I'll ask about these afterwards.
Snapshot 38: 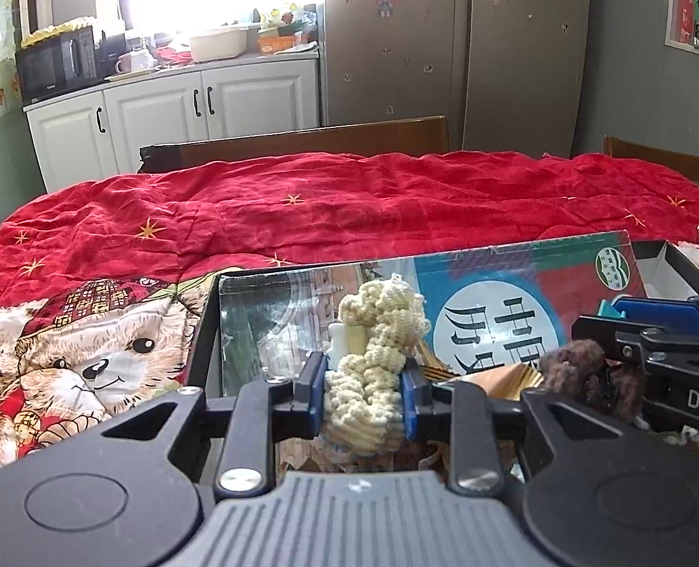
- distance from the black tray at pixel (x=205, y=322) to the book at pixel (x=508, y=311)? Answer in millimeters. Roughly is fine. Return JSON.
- {"result_mm": 158}
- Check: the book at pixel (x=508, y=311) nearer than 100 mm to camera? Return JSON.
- {"result": false}
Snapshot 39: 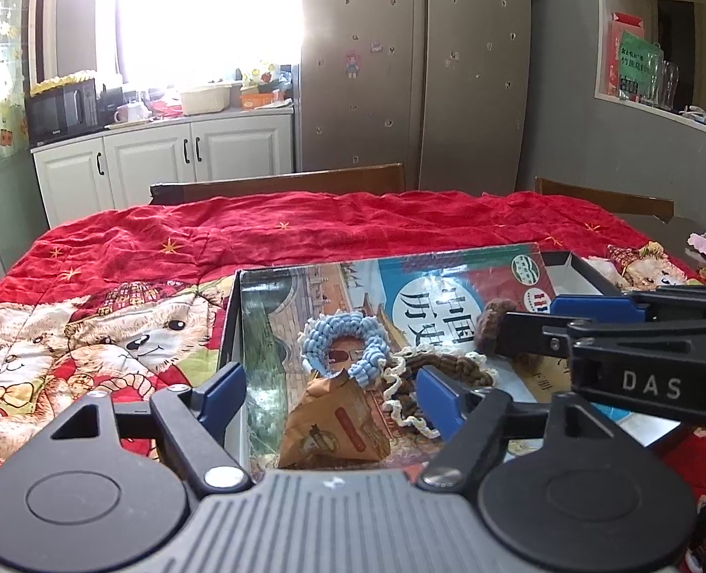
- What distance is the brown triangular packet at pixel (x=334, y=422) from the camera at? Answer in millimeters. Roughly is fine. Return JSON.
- {"result_mm": 163}
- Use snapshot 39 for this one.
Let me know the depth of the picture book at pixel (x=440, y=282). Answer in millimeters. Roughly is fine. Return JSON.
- {"result_mm": 288}
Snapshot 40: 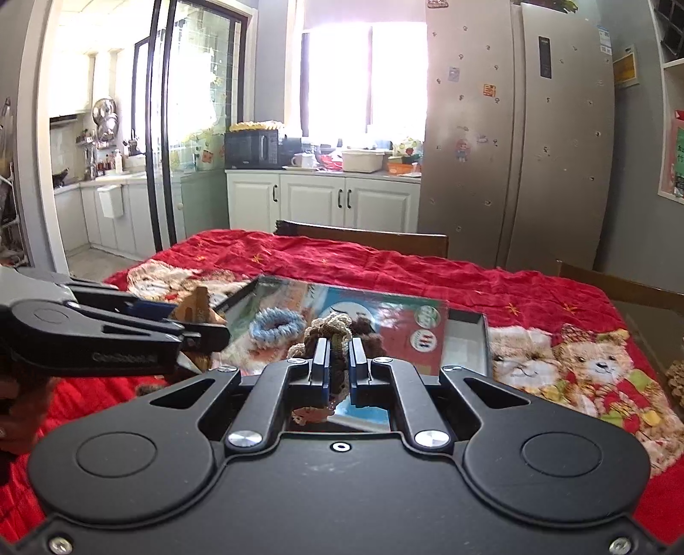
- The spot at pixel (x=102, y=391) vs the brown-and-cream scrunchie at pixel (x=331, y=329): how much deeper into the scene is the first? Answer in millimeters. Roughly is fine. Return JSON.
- {"result_mm": 109}
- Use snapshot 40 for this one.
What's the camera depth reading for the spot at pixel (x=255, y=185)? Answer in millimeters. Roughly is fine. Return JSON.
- {"result_mm": 2027}
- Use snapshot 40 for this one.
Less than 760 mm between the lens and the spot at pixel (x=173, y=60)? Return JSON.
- {"result": false}
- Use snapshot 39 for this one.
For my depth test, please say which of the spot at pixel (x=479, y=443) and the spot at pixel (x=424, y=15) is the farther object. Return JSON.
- {"result": "spot at pixel (x=424, y=15)"}
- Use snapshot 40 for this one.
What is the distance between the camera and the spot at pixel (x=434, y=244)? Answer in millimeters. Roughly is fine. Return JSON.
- {"result_mm": 724}
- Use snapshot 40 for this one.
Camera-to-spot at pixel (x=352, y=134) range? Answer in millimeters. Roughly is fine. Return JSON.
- {"result_mm": 2135}
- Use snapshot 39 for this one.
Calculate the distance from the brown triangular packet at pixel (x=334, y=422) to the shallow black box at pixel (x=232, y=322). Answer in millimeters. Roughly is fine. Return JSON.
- {"result_mm": 109}
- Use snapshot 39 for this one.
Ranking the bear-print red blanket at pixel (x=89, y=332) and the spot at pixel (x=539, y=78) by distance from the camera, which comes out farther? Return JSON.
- {"result": "spot at pixel (x=539, y=78)"}
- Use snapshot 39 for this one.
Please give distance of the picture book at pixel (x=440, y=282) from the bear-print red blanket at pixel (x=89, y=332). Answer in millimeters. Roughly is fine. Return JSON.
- {"result_mm": 295}
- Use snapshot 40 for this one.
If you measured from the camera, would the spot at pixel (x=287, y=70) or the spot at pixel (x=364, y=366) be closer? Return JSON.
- {"result": "spot at pixel (x=364, y=366)"}
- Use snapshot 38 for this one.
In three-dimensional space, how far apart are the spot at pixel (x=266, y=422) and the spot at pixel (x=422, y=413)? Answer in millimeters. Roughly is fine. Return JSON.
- {"result_mm": 41}
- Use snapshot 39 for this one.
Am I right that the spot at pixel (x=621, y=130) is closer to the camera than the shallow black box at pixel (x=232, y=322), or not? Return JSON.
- {"result": false}
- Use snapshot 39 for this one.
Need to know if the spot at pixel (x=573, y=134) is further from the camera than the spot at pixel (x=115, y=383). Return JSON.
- {"result": true}
